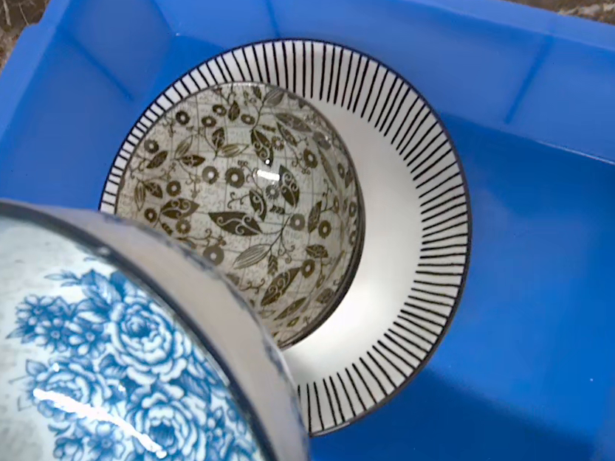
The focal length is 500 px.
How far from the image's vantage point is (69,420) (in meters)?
0.147

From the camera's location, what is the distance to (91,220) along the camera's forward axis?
88 mm

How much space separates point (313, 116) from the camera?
221 millimetres

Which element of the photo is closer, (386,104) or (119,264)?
(119,264)

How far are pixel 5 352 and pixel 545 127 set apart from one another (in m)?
0.283

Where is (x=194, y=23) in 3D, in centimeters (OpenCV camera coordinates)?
(-7.9, -13.5, 34.1)

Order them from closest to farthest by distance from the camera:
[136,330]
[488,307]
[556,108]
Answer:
[136,330], [556,108], [488,307]

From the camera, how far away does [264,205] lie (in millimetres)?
270

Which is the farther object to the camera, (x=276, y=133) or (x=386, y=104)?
(x=386, y=104)

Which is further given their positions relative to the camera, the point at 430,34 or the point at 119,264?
the point at 430,34

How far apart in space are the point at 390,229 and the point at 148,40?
20.8 cm

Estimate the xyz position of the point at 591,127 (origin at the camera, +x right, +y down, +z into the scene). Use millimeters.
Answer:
(154, -53, 273)

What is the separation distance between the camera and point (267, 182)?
269 mm

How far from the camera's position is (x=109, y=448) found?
148 mm

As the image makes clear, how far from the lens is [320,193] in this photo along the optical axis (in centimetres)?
25.4

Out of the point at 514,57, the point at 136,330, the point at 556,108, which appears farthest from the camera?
the point at 556,108

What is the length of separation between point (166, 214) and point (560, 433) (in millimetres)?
236

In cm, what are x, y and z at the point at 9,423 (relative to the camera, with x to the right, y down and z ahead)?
(-8.5, 5.2, 14.1)

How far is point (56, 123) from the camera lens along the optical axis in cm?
28.7

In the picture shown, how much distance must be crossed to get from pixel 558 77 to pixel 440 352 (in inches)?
5.92

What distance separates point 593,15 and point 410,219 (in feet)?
0.613

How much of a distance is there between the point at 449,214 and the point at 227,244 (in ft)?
0.385

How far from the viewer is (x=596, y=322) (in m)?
0.280
